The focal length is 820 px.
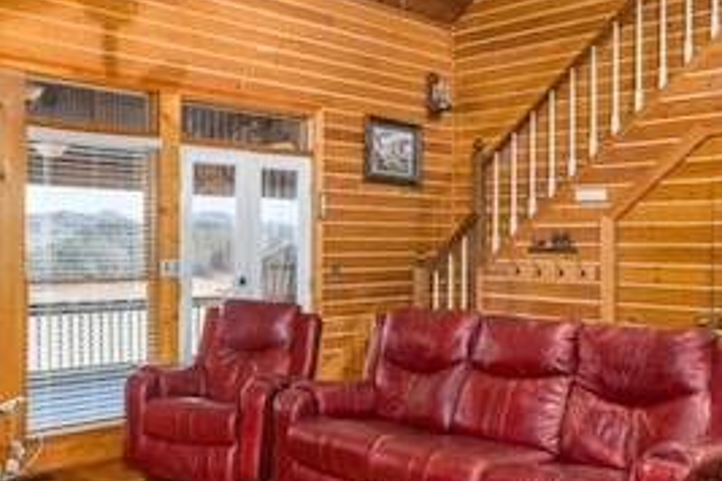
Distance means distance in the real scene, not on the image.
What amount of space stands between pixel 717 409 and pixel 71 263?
12.4 feet

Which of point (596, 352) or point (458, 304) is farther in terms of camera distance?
point (458, 304)

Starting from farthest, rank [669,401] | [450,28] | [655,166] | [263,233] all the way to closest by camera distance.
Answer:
[450,28] → [263,233] → [655,166] → [669,401]

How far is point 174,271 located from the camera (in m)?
5.70

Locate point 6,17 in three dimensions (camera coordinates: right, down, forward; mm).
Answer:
(-2127, -1337, 4823)

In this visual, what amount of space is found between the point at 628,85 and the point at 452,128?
7.52ft

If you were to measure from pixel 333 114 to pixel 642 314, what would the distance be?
116 inches

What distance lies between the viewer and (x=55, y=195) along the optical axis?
510 centimetres

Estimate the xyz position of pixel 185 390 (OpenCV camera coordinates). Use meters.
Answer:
(-1.06, 0.90, 4.88)

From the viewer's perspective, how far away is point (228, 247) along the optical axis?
20.1ft

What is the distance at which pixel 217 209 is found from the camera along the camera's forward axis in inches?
238

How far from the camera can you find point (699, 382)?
3.52 meters

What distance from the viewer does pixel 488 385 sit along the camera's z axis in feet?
13.3

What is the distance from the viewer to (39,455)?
4.94 meters

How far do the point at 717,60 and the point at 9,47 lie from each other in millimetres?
4190

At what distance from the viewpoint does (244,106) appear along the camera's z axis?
6.20m

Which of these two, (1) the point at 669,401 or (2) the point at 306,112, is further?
(2) the point at 306,112

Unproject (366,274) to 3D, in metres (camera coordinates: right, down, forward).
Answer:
(0.03, 0.29, 7.13)

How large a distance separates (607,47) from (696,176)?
67.2 inches

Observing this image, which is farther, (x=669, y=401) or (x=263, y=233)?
(x=263, y=233)

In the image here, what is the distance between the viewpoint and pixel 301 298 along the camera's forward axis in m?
6.62

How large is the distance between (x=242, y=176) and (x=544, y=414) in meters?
3.22

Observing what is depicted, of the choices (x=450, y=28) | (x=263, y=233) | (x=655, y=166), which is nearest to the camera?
(x=655, y=166)
